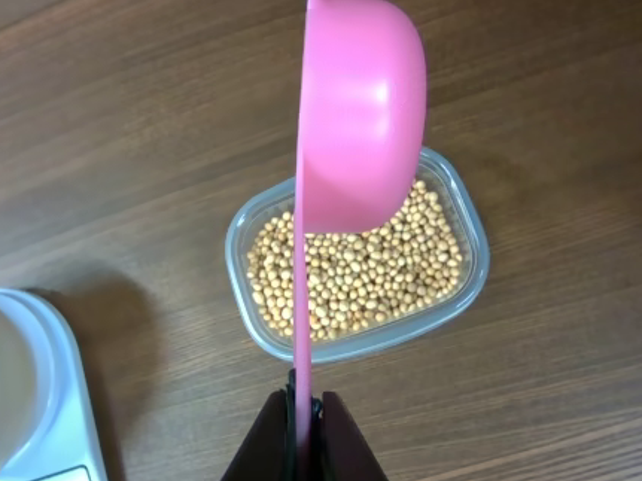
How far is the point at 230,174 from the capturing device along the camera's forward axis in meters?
0.406

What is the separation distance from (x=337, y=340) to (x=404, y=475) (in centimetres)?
12.5

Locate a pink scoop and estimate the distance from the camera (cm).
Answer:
(356, 112), 10.3 cm

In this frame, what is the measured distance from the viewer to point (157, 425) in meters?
0.380

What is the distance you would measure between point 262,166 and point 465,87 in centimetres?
17.5

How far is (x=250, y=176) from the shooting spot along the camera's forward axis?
40.3cm

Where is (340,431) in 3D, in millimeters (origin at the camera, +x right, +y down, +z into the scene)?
(3, 29, 74)

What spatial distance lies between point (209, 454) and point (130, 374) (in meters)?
0.092

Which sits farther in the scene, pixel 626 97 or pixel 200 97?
pixel 200 97

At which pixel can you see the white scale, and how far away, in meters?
[60,380], 0.369 meters

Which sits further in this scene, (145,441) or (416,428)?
(145,441)

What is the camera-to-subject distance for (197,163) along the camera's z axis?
413mm

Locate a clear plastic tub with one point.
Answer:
(468, 289)

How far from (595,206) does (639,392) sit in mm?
131

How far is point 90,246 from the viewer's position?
41.5cm

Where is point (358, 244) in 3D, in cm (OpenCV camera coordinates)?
(2.5, 0.3, 33.1)

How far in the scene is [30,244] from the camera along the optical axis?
425 mm

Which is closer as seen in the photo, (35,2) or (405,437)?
(405,437)

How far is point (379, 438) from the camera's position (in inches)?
13.90

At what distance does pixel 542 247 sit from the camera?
14.05 inches
